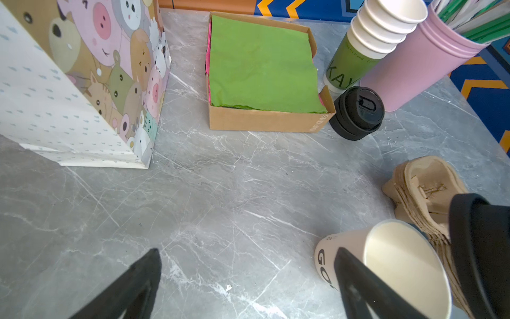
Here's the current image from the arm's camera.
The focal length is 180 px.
### In a depth image where larger numbers mean farther from the camera, which would have the larger value, the round black lid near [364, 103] or the cup?
the round black lid

### If the left half of the photo were blacked out, could you still see the cup?
yes

### If the robot turned its wrist camera as little as possible so that the cup ended up dead centre, would it turn right or left?
right

### Scanning this photo from top to bottom, which do you reach first, the cup or the round black lid?
the round black lid

### Which side of the image, left or right, is nearer to the round black lid?
right

### If this photo were printed on thin paper and viewed from the printed side, on which side would the round black lid be: left or right?
right

